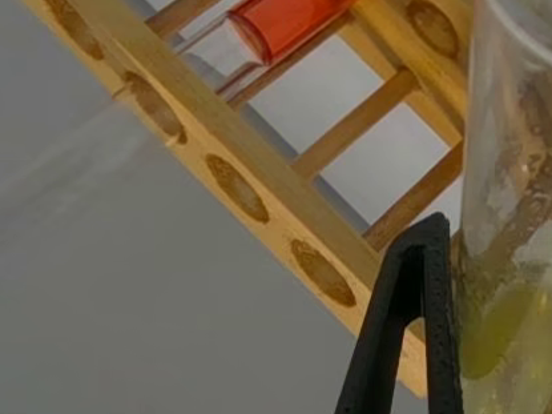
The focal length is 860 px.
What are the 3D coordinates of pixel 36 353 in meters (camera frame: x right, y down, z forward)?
(-0.107, 0.068, 0.416)

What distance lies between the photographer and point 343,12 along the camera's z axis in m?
0.247

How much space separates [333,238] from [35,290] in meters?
0.254

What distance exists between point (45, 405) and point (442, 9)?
0.270 metres

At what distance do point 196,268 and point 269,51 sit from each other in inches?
8.38

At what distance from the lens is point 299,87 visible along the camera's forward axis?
1.271ft

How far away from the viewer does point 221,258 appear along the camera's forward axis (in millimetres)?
433

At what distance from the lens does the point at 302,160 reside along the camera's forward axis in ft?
0.843

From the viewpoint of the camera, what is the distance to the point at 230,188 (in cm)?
23.3

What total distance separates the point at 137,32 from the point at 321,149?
0.067 meters

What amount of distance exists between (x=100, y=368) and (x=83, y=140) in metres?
0.111

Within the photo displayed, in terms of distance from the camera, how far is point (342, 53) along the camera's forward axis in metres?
0.332

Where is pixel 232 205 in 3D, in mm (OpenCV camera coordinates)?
(-11, 0, 237)

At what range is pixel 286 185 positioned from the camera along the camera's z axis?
0.681ft

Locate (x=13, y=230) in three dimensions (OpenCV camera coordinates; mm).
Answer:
(-119, 12, 431)

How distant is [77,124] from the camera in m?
0.447

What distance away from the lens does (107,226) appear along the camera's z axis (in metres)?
0.434
